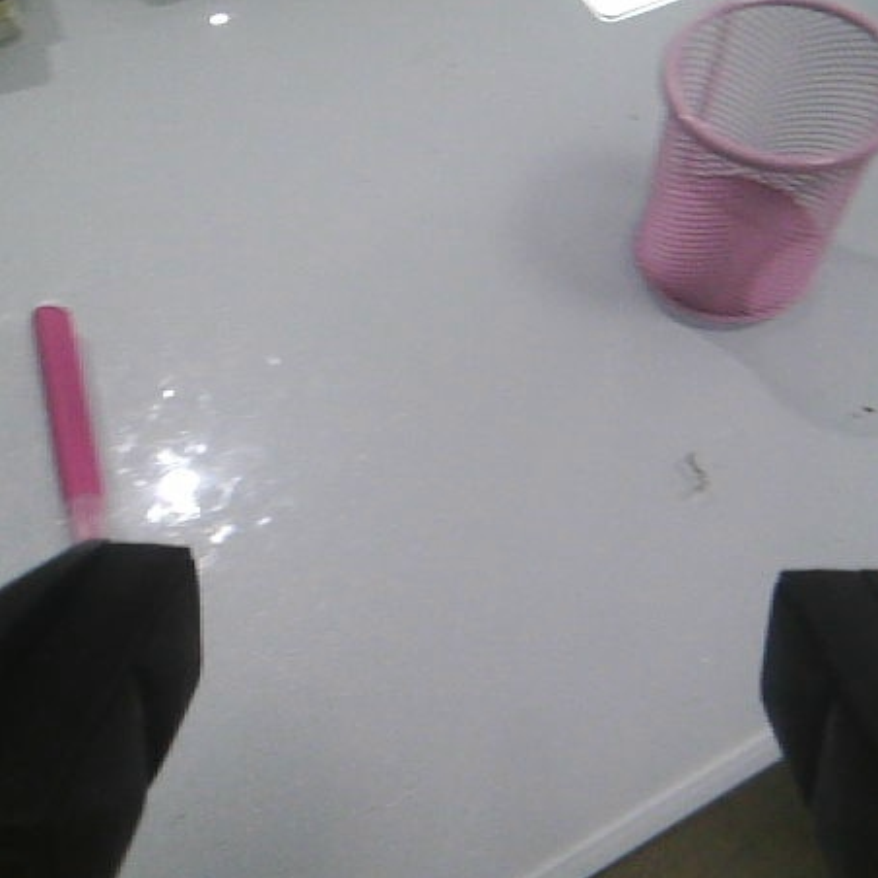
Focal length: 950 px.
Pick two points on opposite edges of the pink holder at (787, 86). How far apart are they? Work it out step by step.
Actual span ~ 7.2 cm
Edge pixels: (660, 143), (859, 176)
Span in pixels = sqrt((859 - 660)**2 + (176 - 143)**2) = 202 px
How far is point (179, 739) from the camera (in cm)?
32.9
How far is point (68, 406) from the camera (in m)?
0.380
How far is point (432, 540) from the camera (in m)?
0.363
